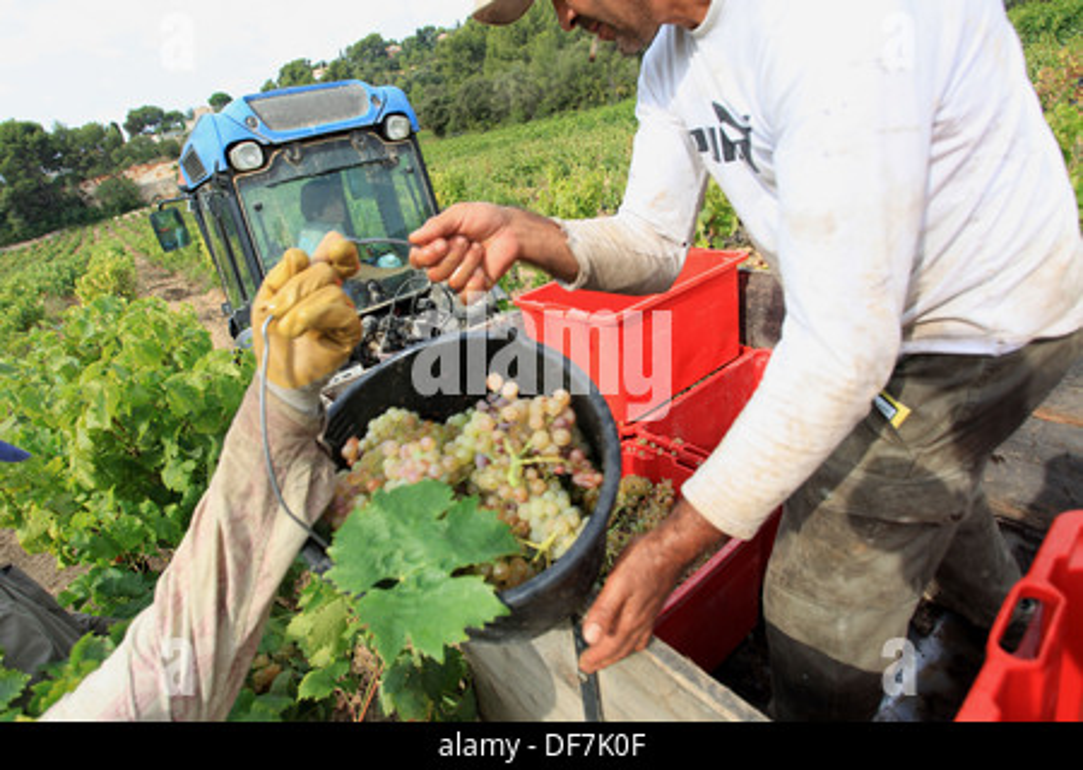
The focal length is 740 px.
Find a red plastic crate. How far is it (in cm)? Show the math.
Pixel: (713, 583)
Edge pixels: (660, 436), (730, 653)
Apparent size = √((730 − 660)² + (653 − 436)²) = 228 px
True size ≈ 34.3 cm
Depth = focal length × true size / apparent size = 740 × 34.3 / 228 = 111.3 cm
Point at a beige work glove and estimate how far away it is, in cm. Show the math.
Pixel: (306, 321)
Edge pixels: (292, 405), (330, 234)
Apparent size = √((330 − 292)² + (405 − 234)²) = 175 px
True size ≈ 14.0 cm
Depth = focal length × true size / apparent size = 740 × 14.0 / 175 = 59.2 cm
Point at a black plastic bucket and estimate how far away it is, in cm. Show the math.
Pixel: (458, 391)
Edge pixels: (427, 342), (593, 585)
Apparent size = √((593 − 427)² + (585 − 342)²) = 294 px
True size ≈ 31.5 cm
Depth = focal length × true size / apparent size = 740 × 31.5 / 294 = 79.3 cm
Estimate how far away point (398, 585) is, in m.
0.59
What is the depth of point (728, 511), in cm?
63.7
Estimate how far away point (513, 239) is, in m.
0.85
